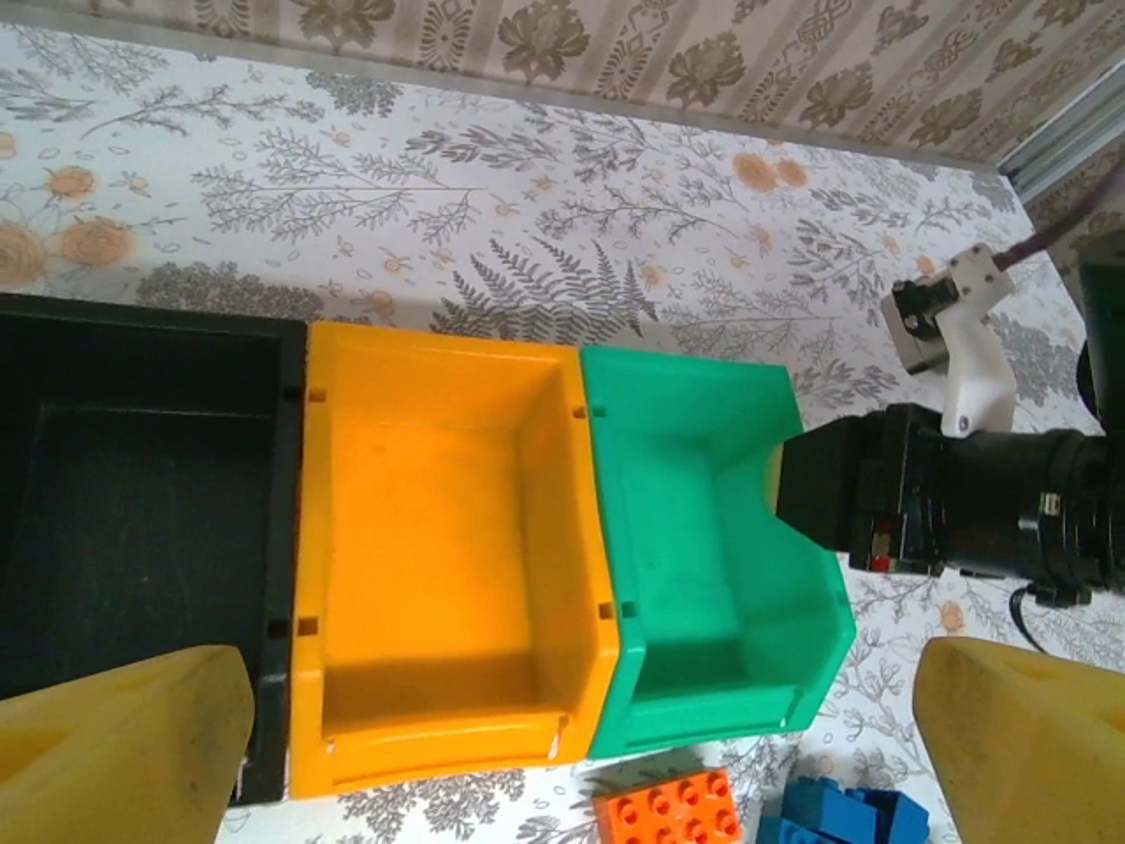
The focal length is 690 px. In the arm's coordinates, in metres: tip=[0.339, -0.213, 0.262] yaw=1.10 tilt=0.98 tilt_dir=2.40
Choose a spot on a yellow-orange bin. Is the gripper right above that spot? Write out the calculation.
Yellow-orange bin: pixel (454, 637)
Going straight down, the gripper lands at: (388, 739)
Gap right in the image ≈ 0.031 m
Gap up in the image ≈ 0.046 m
Image right, in the arm's axes = (cos(yaw), sin(yaw)) = (cos(1.10), sin(1.10)) = (0.454, 0.891)
Image up, in the arm's axes = (-sin(yaw), cos(yaw)) = (-0.891, 0.454)
Move = gap right × image right + gap up × image up = 0.031 × (0.454, 0.891) + 0.046 × (-0.891, 0.454) = (-0.027, 0.049) m
New position = tip + move = (0.339, -0.213) + (-0.027, 0.049) = (0.312, -0.164) m
Distance to move = √((-0.027)² + 0.049²) = 0.056 m
Lined up (within 0.02 m)? 0.056 ≥ 0.02, so no
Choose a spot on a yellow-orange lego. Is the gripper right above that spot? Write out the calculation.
Yellow-orange lego: pixel (689, 809)
Going straight down, the gripper lands at: (388, 739)
Gap right in the image ≈ 0.143 m
Gap up in the image ≈ -0.027 m
Image right, in the arm's axes = (cos(yaw), sin(yaw)) = (cos(1.10), sin(1.10)) = (0.454, 0.891)
Image up, in the arm's axes = (-sin(yaw), cos(yaw)) = (-0.891, 0.454)
Move = gap right × image right + gap up × image up = 0.143 × (0.454, 0.891) + (-0.027) × (-0.891, 0.454) = (0.089, 0.115) m
New position = tip + move = (0.339, -0.213) + (0.089, 0.115) = (0.428, -0.098) m
Distance to move = √(0.089² + 0.115²) = 0.145 m
Lined up (within 0.02 m)? 0.145 ≥ 0.02, so no
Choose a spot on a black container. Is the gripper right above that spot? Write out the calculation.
Black container: pixel (150, 422)
Going straight down, the gripper lands at: (388, 739)
Gap right in the image ≈ -0.118 m
Gap up in the image ≈ 0.135 m
Image right, in the arm's axes = (cos(yaw), sin(yaw)) = (cos(1.10), sin(1.10)) = (0.454, 0.891)
Image up, in the arm's axes = (-sin(yaw), cos(yaw)) = (-0.891, 0.454)
Move = gap right × image right + gap up × image up = -0.118 × (0.454, 0.891) + 0.135 × (-0.891, 0.454) = (-0.174, -0.044) m
New position = tip + move = (0.339, -0.213) + (-0.174, -0.044) = (0.165, -0.257) m
Distance to move = √((-0.174)² + (-0.044)²) = 0.179 m
Lined up (within 0.02 m)? 0.179 ≥ 0.02, so no
